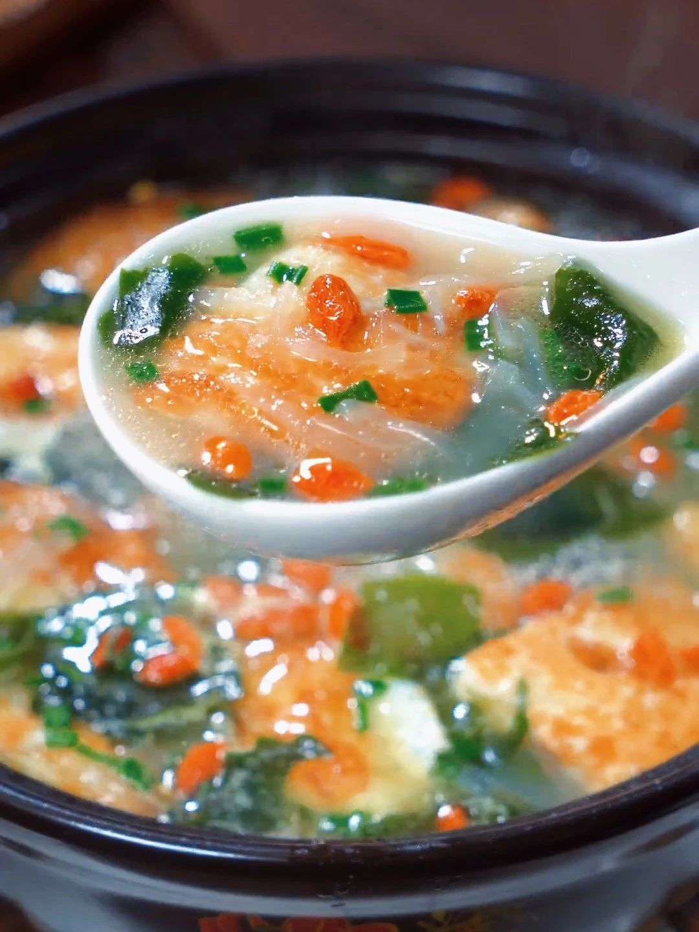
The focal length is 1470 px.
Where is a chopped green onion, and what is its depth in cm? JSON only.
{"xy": [120, 765], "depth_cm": 22.9}
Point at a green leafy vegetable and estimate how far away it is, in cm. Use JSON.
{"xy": [118, 677], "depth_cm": 24.0}
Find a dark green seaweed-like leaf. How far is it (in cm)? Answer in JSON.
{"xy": [251, 787], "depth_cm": 22.7}
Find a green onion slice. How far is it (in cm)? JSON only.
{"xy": [349, 395], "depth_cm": 20.3}
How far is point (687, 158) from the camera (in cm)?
28.7
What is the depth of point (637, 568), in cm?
25.8
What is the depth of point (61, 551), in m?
0.256
